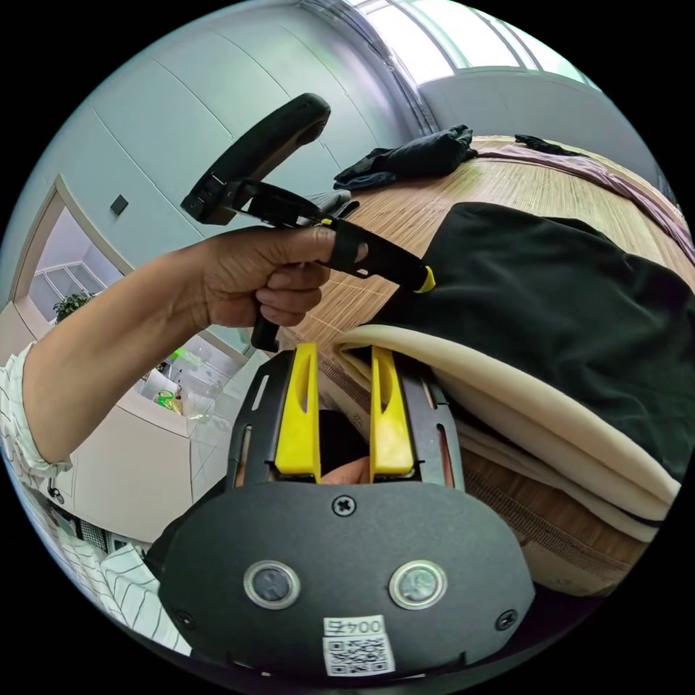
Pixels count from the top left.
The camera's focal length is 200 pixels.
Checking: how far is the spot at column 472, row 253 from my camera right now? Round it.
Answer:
I'd say 18cm.
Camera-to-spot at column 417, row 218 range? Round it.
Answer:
Looks like 32cm.
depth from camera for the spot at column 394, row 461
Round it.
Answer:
The camera is 6cm from the spot at column 394, row 461.
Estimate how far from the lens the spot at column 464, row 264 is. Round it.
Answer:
About 18cm.
